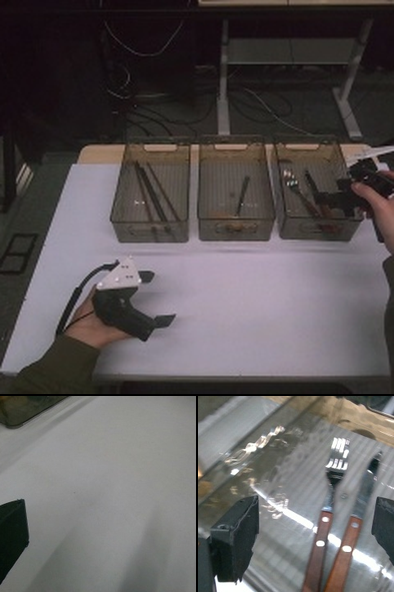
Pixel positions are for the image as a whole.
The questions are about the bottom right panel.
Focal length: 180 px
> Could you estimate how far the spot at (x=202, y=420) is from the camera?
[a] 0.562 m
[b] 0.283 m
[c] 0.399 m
b
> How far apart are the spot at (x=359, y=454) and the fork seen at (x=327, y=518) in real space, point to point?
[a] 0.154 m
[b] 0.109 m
b
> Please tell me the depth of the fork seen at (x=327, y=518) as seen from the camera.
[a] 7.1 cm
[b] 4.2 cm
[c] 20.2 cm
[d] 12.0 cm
c
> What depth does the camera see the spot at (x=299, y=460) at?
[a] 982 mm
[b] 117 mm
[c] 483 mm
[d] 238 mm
d
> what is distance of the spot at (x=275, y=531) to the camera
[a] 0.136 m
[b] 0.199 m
b
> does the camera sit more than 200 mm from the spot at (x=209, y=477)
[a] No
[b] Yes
a
